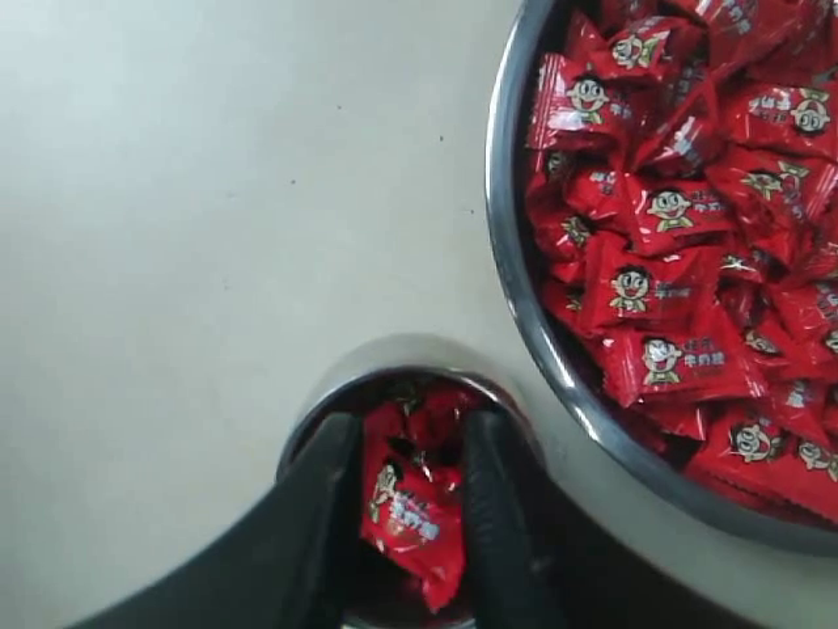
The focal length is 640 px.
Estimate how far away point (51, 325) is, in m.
0.239
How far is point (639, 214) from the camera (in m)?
0.207
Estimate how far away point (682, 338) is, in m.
0.201
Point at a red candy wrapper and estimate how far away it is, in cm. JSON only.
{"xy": [650, 294], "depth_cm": 20.0}
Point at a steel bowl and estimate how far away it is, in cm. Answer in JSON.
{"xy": [542, 20], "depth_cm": 19.9}
